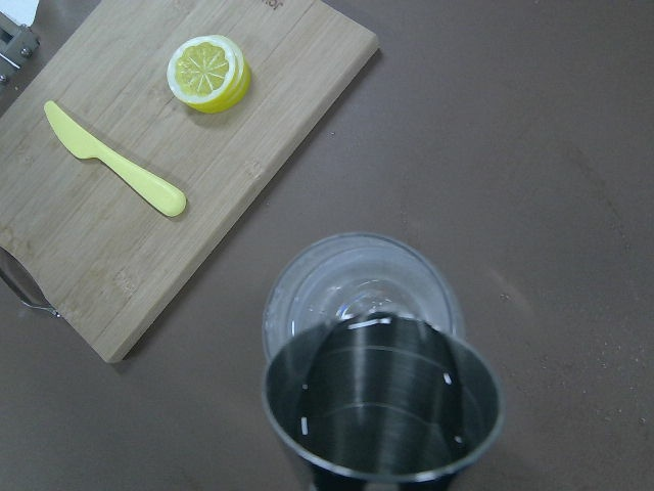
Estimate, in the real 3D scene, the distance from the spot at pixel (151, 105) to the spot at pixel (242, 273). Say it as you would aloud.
Six inches
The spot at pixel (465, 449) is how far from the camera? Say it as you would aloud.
Seven inches
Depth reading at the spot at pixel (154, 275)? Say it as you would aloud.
Fifteen inches
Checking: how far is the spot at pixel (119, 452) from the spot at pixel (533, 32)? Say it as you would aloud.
Eighteen inches
